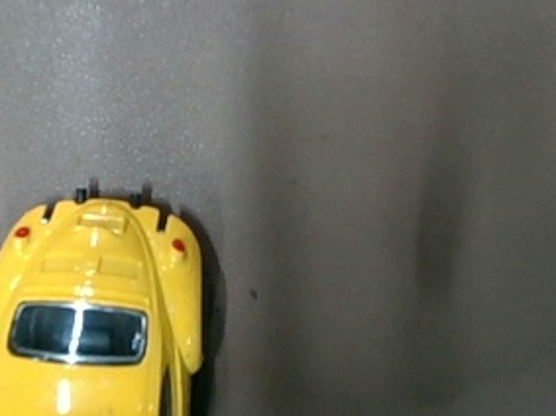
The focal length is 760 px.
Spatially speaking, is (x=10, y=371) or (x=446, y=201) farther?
(x=446, y=201)

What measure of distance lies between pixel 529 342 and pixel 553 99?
2.02 inches

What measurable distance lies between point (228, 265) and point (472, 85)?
0.062m

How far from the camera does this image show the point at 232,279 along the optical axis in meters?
0.162

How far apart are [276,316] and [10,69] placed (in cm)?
7.5

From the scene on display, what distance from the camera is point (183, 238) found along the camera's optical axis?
0.485 feet

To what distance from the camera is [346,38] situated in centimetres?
15.0

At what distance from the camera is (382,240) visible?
0.160 m

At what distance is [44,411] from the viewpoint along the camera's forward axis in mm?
131

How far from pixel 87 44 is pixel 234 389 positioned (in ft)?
0.262

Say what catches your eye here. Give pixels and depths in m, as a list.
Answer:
- car (87, 407): 0.132 m

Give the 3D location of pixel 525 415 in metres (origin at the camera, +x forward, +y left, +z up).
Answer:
(0.169, -0.053, -0.044)

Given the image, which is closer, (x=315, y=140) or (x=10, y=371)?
(x=10, y=371)

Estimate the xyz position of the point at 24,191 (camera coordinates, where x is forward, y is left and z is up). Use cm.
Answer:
(15.7, 5.3, 0.4)

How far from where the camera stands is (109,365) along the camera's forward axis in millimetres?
134

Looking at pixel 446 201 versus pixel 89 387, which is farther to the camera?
pixel 446 201

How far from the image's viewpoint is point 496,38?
0.495 feet

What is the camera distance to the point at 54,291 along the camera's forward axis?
135 millimetres
